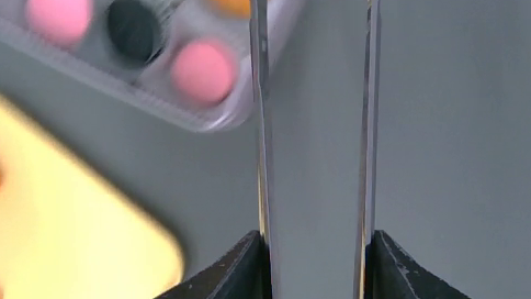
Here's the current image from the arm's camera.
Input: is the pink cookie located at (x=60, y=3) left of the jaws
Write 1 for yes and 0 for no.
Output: 1
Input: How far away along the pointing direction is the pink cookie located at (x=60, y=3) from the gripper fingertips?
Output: Close to 20.6 cm.
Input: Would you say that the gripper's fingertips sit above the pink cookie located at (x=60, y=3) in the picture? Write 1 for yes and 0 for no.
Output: 0.
